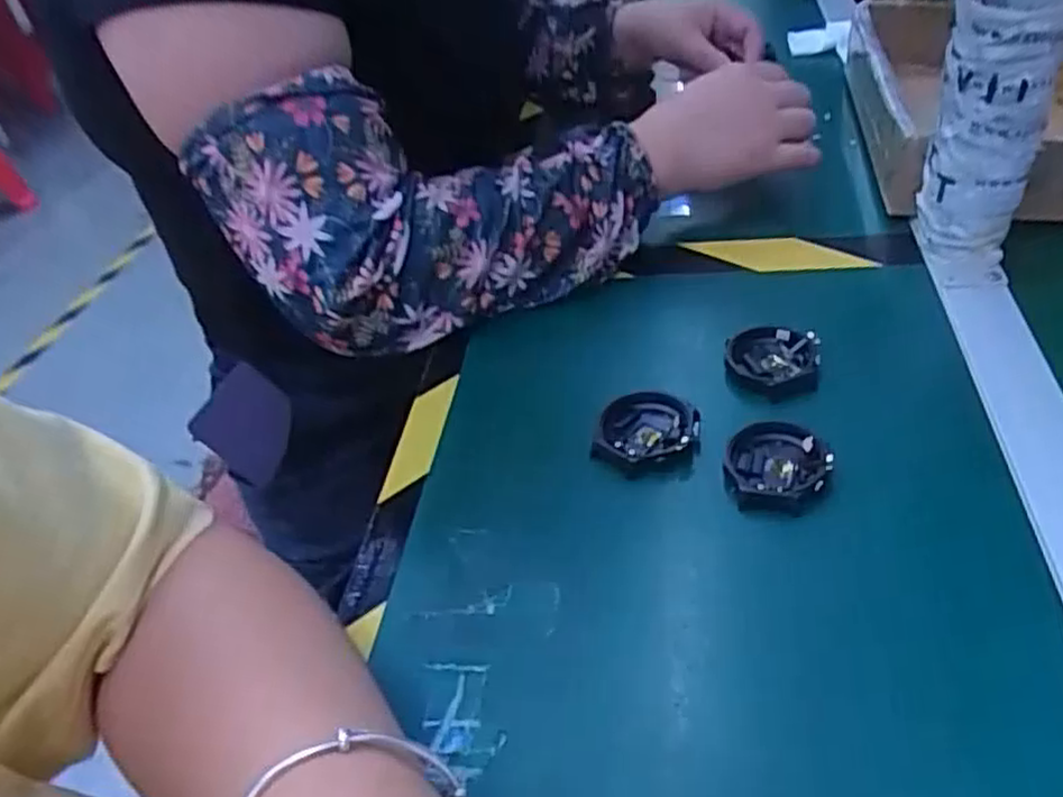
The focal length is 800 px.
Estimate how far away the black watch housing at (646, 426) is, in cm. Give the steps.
Edge pixels: (594, 432), (700, 431)
Physical span ≈ 5.4 cm
Span in pixels = sqrt((700 - 594)^2 + (432 - 431)^2) = 106 px
Depth = focal length * physical span / span in pixels = 800 * 5.4 / 106 = 40.8 cm
